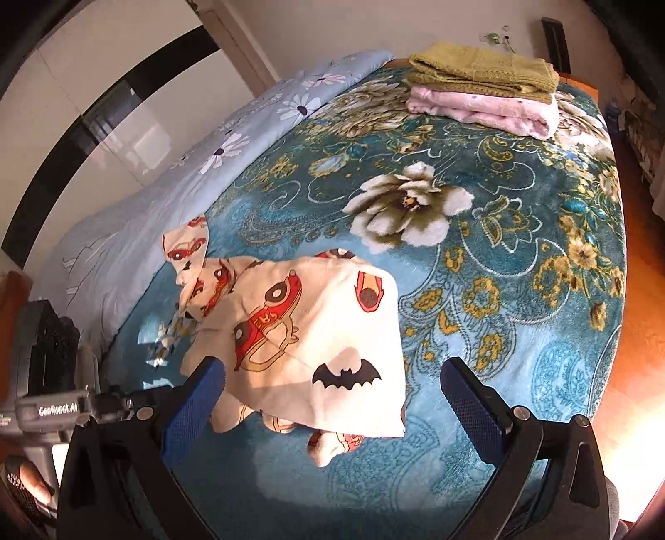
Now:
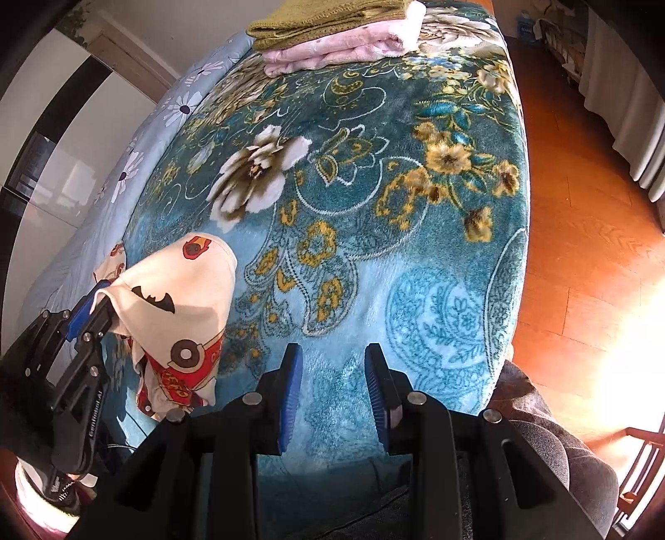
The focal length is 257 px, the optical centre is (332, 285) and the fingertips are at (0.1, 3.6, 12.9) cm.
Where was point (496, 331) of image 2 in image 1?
[595, 400]
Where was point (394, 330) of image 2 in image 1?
[536, 388]
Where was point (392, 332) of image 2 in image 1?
[535, 390]
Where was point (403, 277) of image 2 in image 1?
[549, 346]
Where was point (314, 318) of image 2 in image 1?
[472, 366]
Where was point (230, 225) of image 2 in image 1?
[380, 248]
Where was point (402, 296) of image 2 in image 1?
[546, 361]
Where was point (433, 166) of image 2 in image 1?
[573, 258]
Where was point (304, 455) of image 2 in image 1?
[426, 492]
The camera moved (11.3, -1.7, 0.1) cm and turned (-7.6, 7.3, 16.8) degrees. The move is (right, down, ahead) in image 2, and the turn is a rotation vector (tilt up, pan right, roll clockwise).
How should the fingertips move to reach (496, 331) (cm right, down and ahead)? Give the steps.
Match in image 1: (595, 400)
Lens distortion: too large to triangulate
Estimated depth ≈ 14.2 cm
Right of the camera ≈ 10.8 cm
Down from the camera ≈ 3.0 cm
From the fingertips = (right, down, depth) − fingertips = (10.8, 3.0, 14.2) − (0.1, 3.6, 12.9) = (10.7, -0.6, 1.3) cm
Is that point where the fingertips would close? no
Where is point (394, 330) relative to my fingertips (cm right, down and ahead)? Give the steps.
Match in image 1: (536, 388)
Lens distortion: too large to triangulate
Estimated depth ≈ 16.5 cm
Right of the camera ≈ 4.1 cm
Down from the camera ≈ 3.0 cm
From the fingertips = (right, down, depth) − fingertips = (4.1, 3.0, 16.5) − (0.1, 3.6, 12.9) = (4.0, -0.6, 3.6) cm
Is that point where the fingertips would close? no
